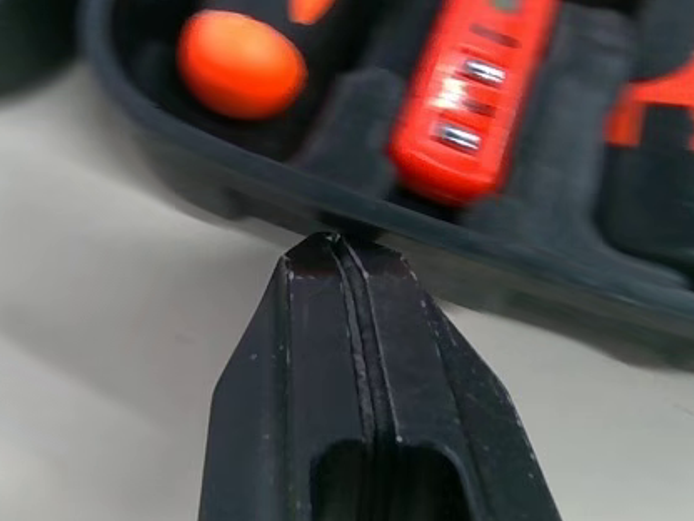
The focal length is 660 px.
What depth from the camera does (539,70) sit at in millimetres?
115

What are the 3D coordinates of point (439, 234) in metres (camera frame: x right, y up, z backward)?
(0.012, 0.004, -0.092)

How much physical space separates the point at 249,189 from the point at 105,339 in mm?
36

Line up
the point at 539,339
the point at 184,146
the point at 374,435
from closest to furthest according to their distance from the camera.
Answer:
the point at 374,435 → the point at 184,146 → the point at 539,339

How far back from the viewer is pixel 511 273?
95mm

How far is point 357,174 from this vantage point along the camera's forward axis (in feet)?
0.336

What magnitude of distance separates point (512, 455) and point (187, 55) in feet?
0.254

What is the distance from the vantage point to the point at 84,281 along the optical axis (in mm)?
109

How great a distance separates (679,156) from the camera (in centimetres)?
10.6

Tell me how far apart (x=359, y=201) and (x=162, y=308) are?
40 millimetres

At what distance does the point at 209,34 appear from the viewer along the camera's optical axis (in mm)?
103

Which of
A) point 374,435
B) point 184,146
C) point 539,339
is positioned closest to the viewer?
point 374,435

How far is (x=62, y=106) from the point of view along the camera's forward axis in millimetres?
123

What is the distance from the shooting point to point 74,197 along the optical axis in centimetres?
11.5

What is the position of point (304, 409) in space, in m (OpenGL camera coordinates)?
(-0.004, -0.013, -0.061)

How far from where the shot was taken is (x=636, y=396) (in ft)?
0.366

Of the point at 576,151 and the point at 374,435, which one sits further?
the point at 576,151

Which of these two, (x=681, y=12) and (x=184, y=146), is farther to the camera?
(x=681, y=12)

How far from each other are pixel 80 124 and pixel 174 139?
0.039m

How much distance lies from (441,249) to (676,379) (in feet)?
0.164

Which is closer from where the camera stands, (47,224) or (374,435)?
(374,435)

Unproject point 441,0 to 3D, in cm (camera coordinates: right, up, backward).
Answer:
(1.8, 5.0, -12.6)
